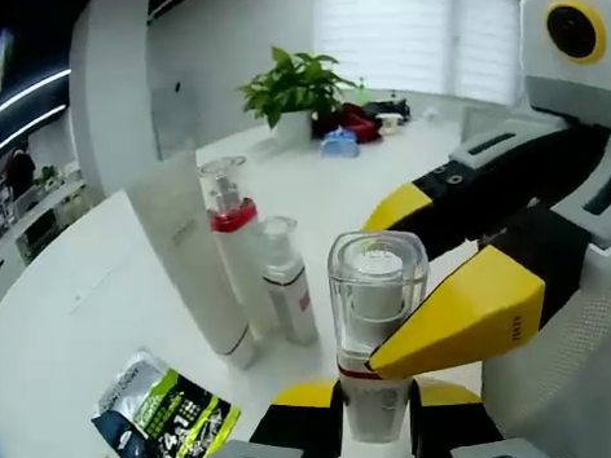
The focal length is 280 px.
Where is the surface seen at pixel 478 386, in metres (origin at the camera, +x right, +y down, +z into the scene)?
(0.140, 0.131, 0.168)

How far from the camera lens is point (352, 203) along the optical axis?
49.2 centimetres

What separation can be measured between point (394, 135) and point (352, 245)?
3.508 feet

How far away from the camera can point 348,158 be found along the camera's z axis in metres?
0.75

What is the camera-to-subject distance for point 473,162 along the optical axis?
0.296 ft

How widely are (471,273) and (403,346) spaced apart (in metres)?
0.03

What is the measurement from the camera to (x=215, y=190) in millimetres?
196

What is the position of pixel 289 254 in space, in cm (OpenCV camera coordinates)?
(-1.2, 1.8, 19.8)

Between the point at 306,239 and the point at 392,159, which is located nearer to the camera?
the point at 306,239

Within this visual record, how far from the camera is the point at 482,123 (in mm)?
1120

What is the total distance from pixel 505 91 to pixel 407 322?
7.525ft

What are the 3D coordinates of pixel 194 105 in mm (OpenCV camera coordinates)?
(-1287, -1372, 2659)

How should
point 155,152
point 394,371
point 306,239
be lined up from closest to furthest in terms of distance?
point 394,371 < point 306,239 < point 155,152

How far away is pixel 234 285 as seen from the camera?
223 mm

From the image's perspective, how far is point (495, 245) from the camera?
5.9 cm

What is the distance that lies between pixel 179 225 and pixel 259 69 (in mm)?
2586

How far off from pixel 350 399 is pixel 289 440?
0.04m

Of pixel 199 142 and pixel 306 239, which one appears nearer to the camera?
pixel 306 239

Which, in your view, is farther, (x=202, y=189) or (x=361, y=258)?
(x=202, y=189)

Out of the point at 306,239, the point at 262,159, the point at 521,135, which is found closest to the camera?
the point at 521,135

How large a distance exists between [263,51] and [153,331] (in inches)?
101.20

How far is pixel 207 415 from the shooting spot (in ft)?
0.61

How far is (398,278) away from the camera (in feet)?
0.23
